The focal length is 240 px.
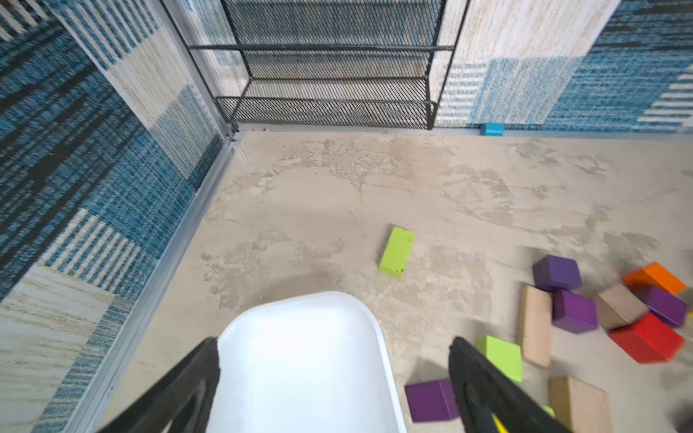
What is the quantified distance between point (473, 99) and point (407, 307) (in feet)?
1.215

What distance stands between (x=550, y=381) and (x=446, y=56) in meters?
0.423

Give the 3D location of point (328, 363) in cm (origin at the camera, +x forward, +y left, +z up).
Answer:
(26.0, 0.7, -15.4)

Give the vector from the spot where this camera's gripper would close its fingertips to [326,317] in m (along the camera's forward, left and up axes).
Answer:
(0.171, 0.009, -0.060)

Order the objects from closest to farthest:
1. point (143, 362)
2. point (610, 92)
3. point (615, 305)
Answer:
1. point (615, 305)
2. point (143, 362)
3. point (610, 92)

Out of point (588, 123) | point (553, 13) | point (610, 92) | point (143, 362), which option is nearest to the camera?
point (143, 362)

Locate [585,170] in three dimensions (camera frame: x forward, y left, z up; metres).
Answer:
(0.360, -0.374, 0.055)

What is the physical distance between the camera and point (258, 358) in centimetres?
26.6

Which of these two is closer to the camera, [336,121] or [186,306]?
[186,306]

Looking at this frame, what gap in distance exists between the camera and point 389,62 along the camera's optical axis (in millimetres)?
411

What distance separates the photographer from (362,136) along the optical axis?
1.480 feet

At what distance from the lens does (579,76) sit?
1.251 ft

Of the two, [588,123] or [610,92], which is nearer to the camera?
[610,92]

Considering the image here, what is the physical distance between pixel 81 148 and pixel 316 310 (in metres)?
0.333

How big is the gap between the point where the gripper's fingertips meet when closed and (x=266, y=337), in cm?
21.3

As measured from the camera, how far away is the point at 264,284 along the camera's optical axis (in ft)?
1.045

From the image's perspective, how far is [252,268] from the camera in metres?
0.332

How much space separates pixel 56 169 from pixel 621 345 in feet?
2.055

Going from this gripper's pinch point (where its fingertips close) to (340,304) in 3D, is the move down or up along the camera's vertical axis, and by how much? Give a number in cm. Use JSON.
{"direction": "down", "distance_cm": 4.1}

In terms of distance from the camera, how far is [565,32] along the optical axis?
1.132 feet

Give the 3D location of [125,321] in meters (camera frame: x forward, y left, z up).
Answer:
(0.355, 0.307, -0.153)

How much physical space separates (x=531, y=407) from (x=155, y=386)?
10.1 cm

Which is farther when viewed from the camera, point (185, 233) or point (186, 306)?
point (185, 233)

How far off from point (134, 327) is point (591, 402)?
0.506 m

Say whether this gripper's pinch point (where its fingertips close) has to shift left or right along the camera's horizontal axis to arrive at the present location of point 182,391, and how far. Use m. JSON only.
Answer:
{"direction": "left", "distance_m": 0.046}

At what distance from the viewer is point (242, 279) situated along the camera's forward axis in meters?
0.325

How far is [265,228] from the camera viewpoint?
1.193 ft
